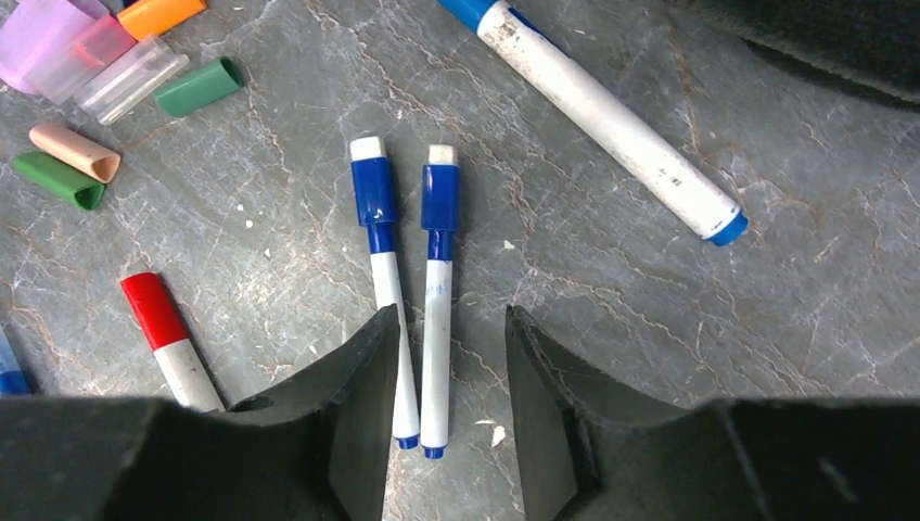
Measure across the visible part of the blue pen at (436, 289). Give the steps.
Physical size ≈ 11.2 cm
Edge pixels: (431, 458), (442, 146)
Size in the image = √((442 − 431)² + (458 − 146)²) = 312 px
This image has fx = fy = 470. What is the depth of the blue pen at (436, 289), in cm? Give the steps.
Depth = focal length × physical size ÷ size in the image = 470 × 11.2 ÷ 312 = 16.9 cm
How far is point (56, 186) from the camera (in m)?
0.179
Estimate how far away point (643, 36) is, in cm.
16.8
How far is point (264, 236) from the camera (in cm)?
18.2
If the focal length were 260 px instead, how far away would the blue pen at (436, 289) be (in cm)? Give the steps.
Depth = focal length × physical size ÷ size in the image = 260 × 11.2 ÷ 312 = 9.3 cm
